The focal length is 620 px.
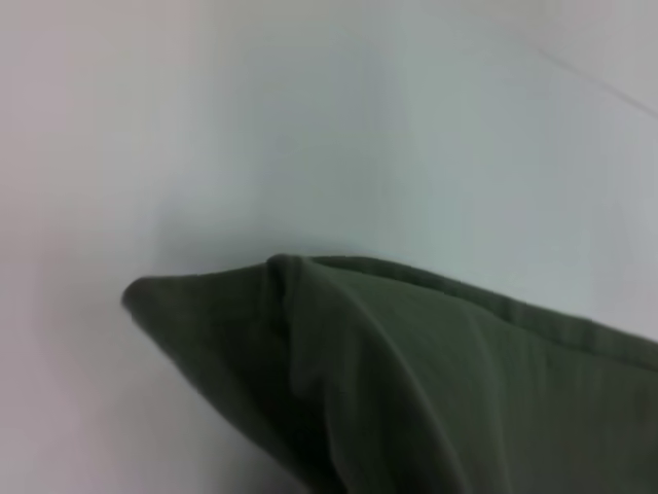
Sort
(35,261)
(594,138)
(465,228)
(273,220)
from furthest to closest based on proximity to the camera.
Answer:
(594,138) → (465,228) → (273,220) → (35,261)

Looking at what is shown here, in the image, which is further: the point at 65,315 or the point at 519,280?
the point at 519,280

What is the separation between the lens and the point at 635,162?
0.54 meters

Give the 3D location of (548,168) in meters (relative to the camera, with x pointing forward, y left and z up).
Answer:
(0.462, -0.166, 0.060)

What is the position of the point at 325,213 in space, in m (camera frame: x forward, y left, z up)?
(0.327, -0.002, 0.019)

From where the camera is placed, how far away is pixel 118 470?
0.24 m

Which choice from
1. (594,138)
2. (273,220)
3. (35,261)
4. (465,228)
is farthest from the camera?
(594,138)

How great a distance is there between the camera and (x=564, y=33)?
525mm

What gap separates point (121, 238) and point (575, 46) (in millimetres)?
431

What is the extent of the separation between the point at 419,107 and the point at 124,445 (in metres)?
0.26

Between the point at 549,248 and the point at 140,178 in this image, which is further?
the point at 549,248

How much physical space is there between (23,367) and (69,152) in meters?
0.09

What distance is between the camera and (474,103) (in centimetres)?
43.0

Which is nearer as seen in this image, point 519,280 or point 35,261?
point 35,261

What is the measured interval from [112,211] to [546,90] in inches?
14.24

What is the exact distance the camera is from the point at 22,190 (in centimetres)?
24.4

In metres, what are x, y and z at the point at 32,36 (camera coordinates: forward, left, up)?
(0.263, 0.120, 0.089)

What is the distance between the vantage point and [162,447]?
0.25 meters

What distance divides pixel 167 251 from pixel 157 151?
0.152 feet

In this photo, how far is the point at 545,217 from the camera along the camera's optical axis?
0.44m

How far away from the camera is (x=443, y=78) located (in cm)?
41.7

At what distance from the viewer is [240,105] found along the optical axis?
314mm

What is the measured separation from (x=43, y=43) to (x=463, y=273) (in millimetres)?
252
